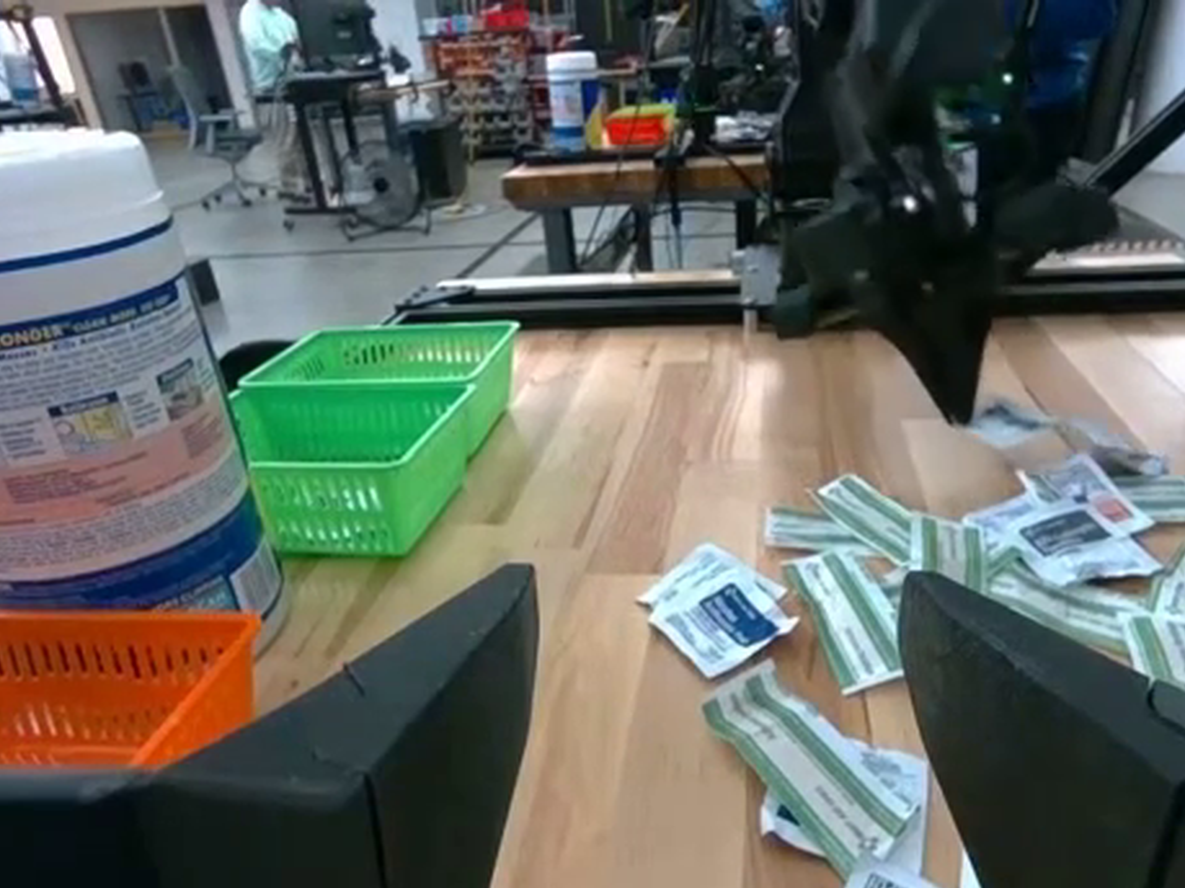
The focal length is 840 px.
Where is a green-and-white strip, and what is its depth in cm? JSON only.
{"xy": [775, 731], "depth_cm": 30.6}
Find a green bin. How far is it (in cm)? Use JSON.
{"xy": [311, 429], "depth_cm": 52.5}
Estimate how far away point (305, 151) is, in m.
4.489
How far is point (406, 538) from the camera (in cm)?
43.4
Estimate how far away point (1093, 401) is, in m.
0.557
